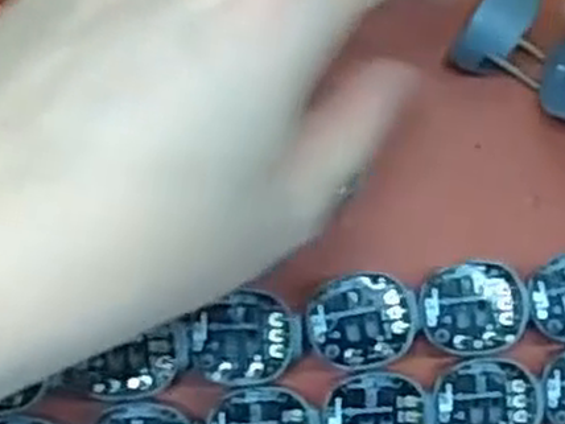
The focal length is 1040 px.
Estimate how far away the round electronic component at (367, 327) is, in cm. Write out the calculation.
Endpoints: (304, 321), (416, 321)
Real size: about 2.9 cm
Apparent size = 416 - 304 = 112 px
Depth = focal length * real size / apparent size = 1040 * 2.9 / 112 = 26.9 cm
